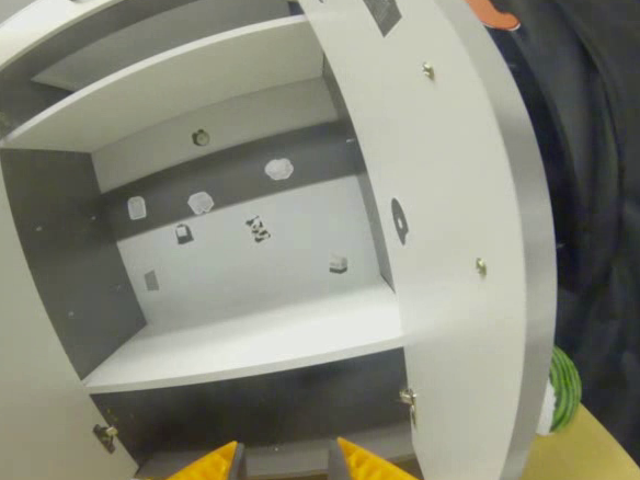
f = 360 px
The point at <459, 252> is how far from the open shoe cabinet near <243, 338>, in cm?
41.4 centimetres
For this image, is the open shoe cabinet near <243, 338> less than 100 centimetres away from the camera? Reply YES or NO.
YES
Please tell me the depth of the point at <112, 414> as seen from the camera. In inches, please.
17.2 inches
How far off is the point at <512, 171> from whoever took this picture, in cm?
10.8 centimetres
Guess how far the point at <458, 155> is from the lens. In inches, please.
5.8 inches
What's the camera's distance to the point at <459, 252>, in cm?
17.8 centimetres
